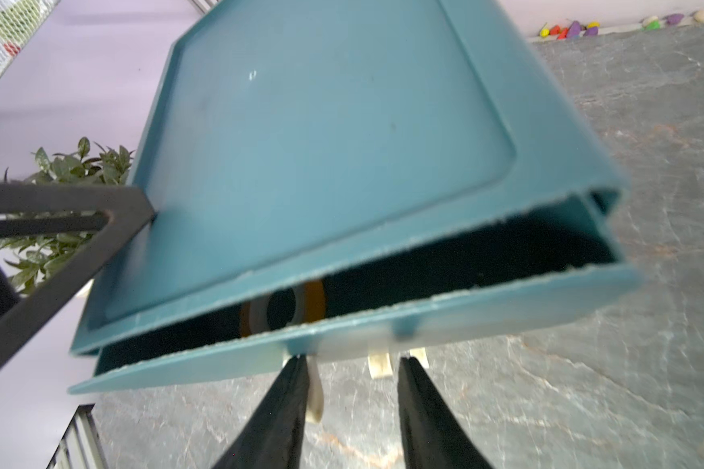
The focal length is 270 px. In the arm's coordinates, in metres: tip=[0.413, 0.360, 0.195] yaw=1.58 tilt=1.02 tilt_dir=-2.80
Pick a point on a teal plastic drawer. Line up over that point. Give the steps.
Teal plastic drawer: at (370, 159)
Spot straight below the gripper: (449, 372)
Error right in the image ≈ 0.029 m (measured parallel to the ground, though from here the point appears left of the landing spot)
Error up in the image ≈ 0.047 m
Image right, in the arm's axes = (cos(yaw), sin(yaw)) = (cos(1.58), sin(1.58)) = (-0.009, 1.000)
Image up, in the arm's axes = (-sin(yaw), cos(yaw)) = (-1.000, -0.009)
Move = error right × image right + error up × image up = 0.029 × (-0.009, 1.000) + 0.047 × (-1.000, -0.009) = (-0.047, 0.029) m
Target = tip + move = (0.413, 0.360) + (-0.047, 0.029) = (0.366, 0.389) m
Length of the move = √((-0.047)² + 0.029²) = 0.055 m
Lined up to begin with (within 0.02 m)? 0.055 ≥ 0.02, so no
